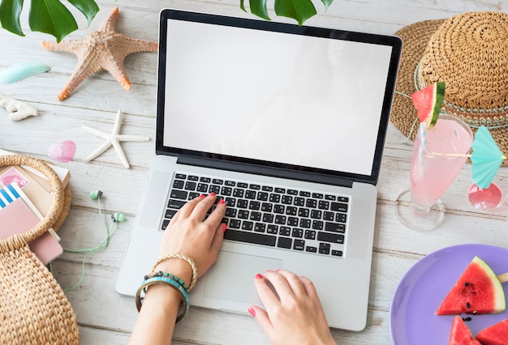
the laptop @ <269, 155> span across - 0.34 m
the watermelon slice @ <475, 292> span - 0.10 m
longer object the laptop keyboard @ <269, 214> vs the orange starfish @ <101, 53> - The laptop keyboard
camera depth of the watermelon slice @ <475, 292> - 1.15 m
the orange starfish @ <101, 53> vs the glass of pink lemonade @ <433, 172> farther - The orange starfish
